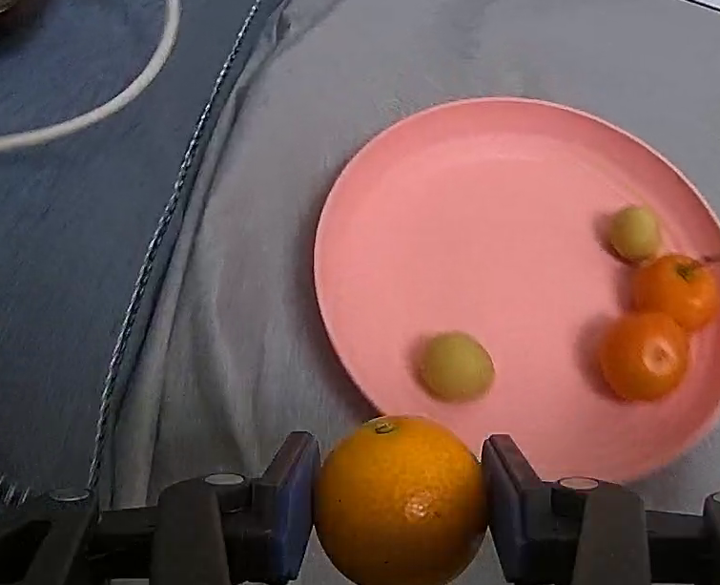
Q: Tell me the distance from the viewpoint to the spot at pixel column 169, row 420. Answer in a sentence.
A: The spot at pixel column 169, row 420 appears at a camera distance of 270 mm.
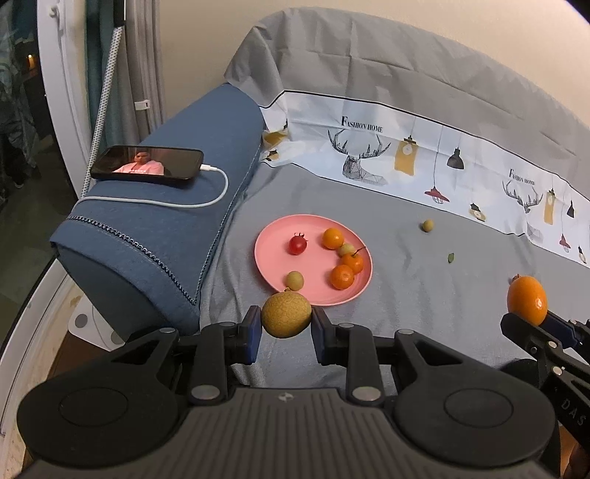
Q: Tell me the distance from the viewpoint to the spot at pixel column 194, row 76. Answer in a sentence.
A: The spot at pixel column 194, row 76 appears at a camera distance of 869 mm.
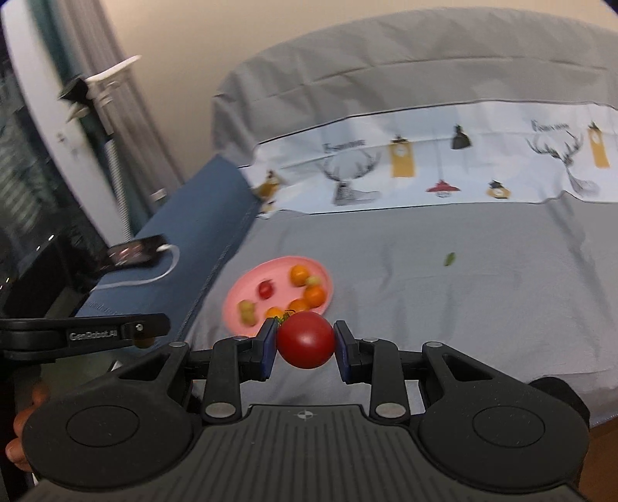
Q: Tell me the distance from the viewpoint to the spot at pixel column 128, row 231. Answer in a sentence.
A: The spot at pixel column 128, row 231 appears at a camera distance of 854 mm.
